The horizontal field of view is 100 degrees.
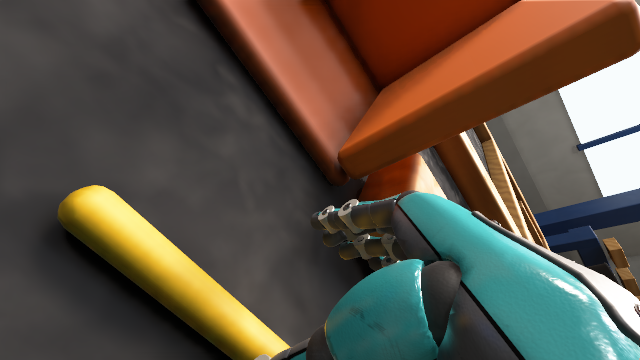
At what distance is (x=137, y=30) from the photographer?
0.154m

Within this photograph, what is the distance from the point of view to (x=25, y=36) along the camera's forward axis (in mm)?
113

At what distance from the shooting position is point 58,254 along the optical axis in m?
0.096

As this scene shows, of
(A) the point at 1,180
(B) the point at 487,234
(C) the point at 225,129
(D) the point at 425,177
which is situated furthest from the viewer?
(D) the point at 425,177

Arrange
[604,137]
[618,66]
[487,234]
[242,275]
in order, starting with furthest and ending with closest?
[604,137]
[618,66]
[242,275]
[487,234]

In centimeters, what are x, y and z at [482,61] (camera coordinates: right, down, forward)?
(10.7, -7.8, 17.9)

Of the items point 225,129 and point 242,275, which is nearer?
point 242,275

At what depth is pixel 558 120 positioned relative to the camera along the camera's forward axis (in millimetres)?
3297

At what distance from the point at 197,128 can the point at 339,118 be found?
0.454ft

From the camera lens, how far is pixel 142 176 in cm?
12.7

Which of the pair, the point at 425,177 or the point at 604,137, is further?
the point at 604,137

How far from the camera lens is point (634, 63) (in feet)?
9.181

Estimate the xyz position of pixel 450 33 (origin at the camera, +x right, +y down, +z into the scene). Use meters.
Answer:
(0.155, -0.174, 0.321)

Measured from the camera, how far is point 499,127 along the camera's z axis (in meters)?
3.431

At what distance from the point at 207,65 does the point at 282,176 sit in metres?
0.091

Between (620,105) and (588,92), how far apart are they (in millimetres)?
356

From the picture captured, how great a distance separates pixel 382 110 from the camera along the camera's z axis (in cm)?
25.2

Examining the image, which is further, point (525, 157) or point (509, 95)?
point (525, 157)

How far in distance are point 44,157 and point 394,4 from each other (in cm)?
35.9

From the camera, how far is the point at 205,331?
0.112m

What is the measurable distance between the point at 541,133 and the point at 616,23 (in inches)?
168.62

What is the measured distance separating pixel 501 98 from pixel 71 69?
22.1 cm

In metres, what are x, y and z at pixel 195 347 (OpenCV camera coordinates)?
(-0.054, 0.073, 0.117)
